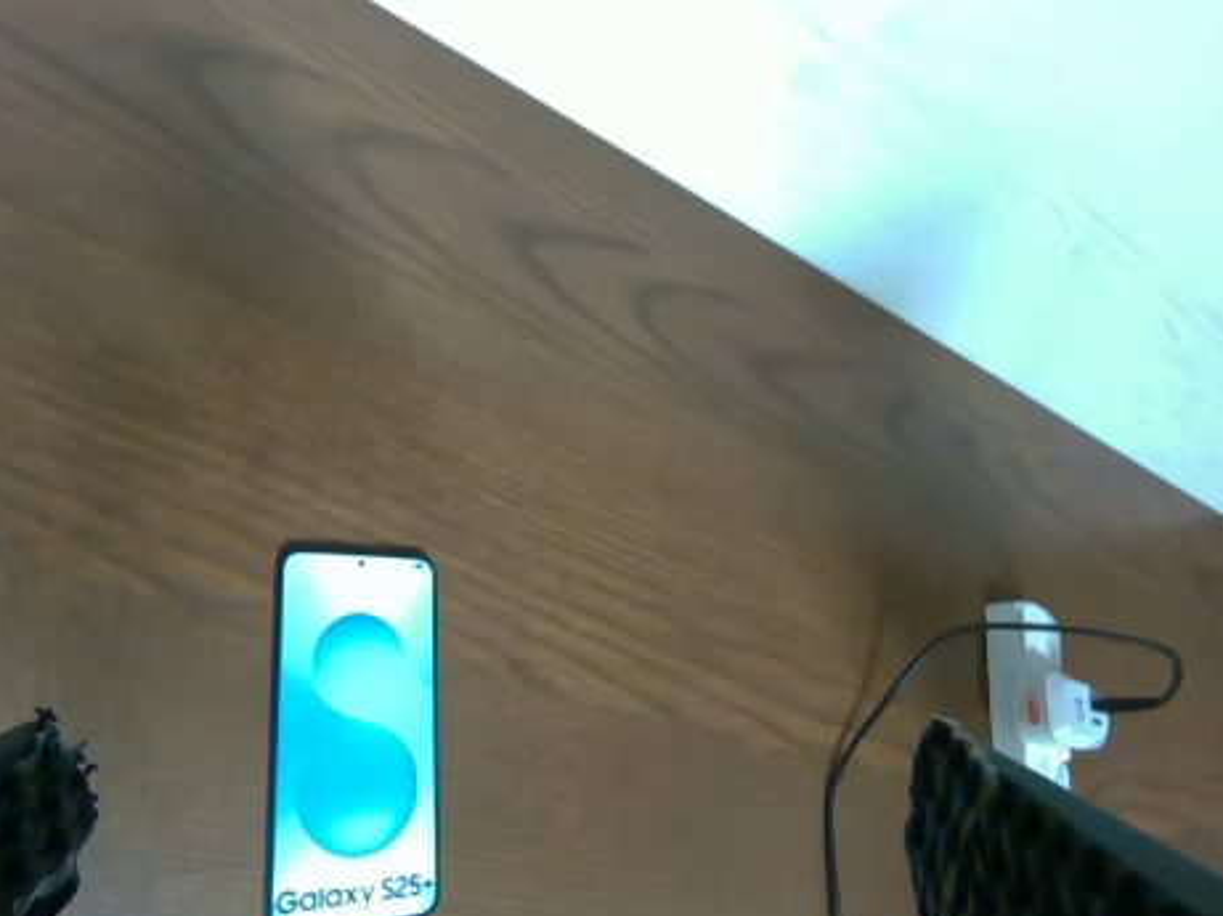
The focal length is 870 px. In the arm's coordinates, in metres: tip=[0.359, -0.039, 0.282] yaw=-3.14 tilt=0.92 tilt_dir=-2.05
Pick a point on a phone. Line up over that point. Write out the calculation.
Phone: at (351, 797)
Going straight down, the gripper lands at: (109, 769)
Error right in the image ≈ 0.096 m
Error up in the image ≈ -0.009 m
Image right, in the arm's axes = (cos(yaw), sin(yaw)) = (cos(-3.14), sin(-3.14)) = (-1.000, -0.002)
Image up, in the arm's axes = (-sin(yaw), cos(yaw)) = (0.002, -1.000)
Move = error right * image right + error up * image up = 0.096 * (-1.000, -0.002) + (-0.009) * (0.002, -1.000) = (-0.096, 0.009) m
New position = tip + move = (0.359, -0.039) + (-0.096, 0.009) = (0.263, -0.030) m
Distance to move = sqrt((-0.096)^2 + 0.009^2) = 0.096 m
Lined up before moving (within 0.02 m)? 0.096 >= 0.02, so no
